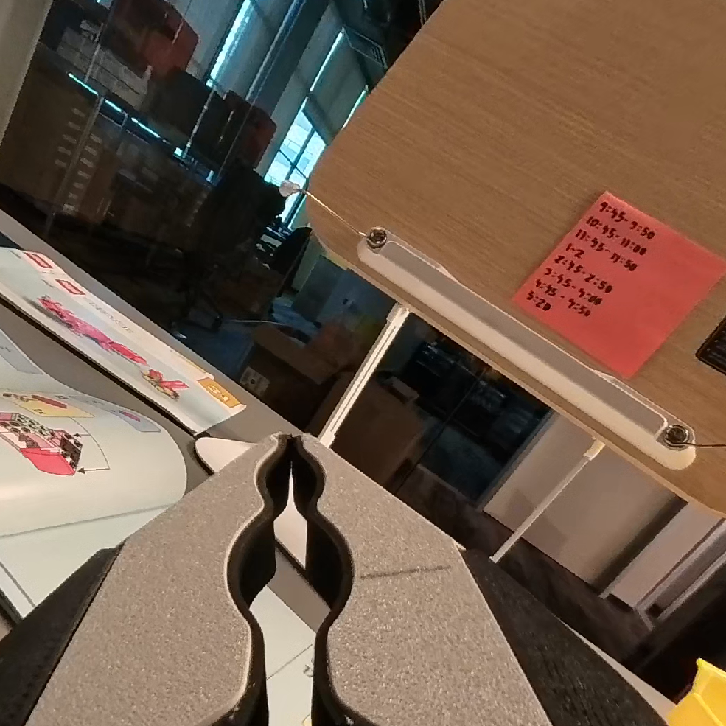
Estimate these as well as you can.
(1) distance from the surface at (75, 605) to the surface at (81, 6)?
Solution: 418.9cm
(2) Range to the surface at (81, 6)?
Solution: 351.2cm
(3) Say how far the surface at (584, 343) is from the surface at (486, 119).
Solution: 14.9cm
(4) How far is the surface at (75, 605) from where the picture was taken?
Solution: 7.6cm
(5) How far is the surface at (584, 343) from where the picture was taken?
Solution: 34.9cm
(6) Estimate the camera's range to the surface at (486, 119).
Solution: 40.4cm
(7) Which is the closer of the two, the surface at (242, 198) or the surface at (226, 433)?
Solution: The surface at (226, 433)
